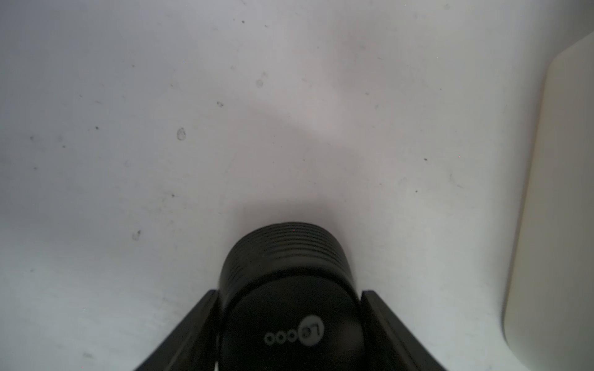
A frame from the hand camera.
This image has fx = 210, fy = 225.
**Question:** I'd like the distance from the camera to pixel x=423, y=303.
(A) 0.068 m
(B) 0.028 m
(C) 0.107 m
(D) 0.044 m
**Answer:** (C) 0.107 m

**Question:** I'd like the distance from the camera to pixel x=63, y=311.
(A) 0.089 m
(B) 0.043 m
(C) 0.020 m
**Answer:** (A) 0.089 m

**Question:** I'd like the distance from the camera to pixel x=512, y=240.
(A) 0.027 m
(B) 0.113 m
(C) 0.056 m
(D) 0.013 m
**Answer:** (B) 0.113 m

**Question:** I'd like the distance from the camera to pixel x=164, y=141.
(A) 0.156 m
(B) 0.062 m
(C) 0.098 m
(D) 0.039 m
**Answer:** (C) 0.098 m

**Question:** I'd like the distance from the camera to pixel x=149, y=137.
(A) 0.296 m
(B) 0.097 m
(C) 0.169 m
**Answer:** (B) 0.097 m

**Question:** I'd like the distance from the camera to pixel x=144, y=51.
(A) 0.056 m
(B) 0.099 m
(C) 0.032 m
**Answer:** (B) 0.099 m

